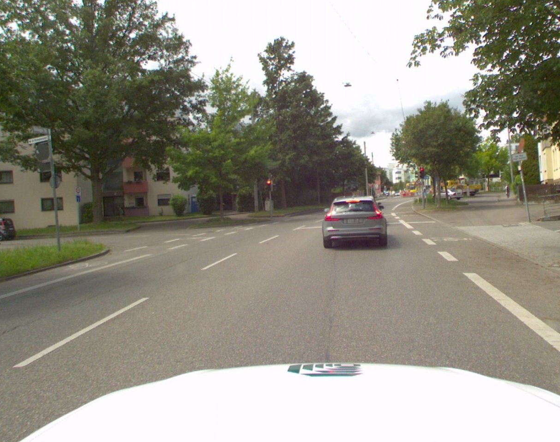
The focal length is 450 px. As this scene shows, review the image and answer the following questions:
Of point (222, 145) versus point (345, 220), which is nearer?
point (345, 220)

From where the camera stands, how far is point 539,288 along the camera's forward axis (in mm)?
6898

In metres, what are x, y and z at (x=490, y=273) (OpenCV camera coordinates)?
(4.00, 0.98, 8.17)

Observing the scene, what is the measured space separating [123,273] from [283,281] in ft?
15.8

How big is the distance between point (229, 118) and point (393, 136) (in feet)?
74.5

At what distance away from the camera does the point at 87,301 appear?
801cm

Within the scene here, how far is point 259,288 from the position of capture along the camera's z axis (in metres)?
7.68

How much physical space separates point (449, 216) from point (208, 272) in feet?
59.5

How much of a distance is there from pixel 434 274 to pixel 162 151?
3146 cm

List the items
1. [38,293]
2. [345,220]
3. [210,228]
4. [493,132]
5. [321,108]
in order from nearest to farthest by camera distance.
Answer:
[38,293] < [493,132] < [345,220] < [210,228] < [321,108]

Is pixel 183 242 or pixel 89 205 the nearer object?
pixel 183 242

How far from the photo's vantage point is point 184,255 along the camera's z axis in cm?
1434

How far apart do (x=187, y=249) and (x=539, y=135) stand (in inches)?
469

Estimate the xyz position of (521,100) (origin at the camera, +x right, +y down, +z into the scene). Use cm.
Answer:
(494, -243, 858)

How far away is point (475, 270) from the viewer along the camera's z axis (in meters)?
8.53

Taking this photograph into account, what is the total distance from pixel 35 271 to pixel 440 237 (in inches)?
476

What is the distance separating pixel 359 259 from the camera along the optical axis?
10501 millimetres

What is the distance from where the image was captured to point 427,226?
1907 centimetres

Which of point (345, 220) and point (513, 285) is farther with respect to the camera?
point (345, 220)

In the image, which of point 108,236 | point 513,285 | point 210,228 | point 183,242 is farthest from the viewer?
point 210,228

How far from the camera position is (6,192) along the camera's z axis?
43245mm

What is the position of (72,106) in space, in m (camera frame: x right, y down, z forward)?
(-16.00, -8.92, 35.96)

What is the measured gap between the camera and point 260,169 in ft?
112
